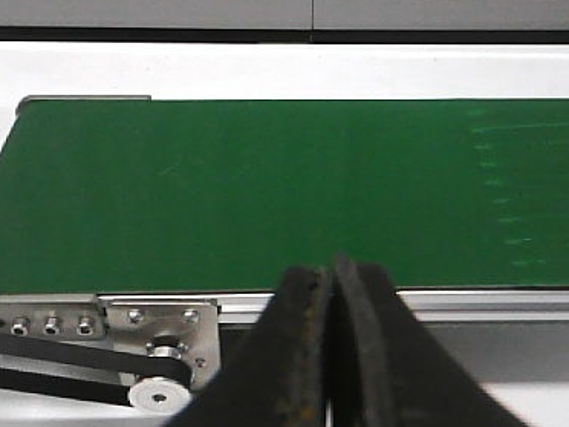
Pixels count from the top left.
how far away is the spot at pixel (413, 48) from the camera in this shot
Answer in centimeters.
62.4 centimeters

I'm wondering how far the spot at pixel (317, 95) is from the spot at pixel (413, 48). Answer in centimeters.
10.9 centimeters

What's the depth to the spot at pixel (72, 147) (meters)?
0.424 meters

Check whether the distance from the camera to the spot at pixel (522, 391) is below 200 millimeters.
nope

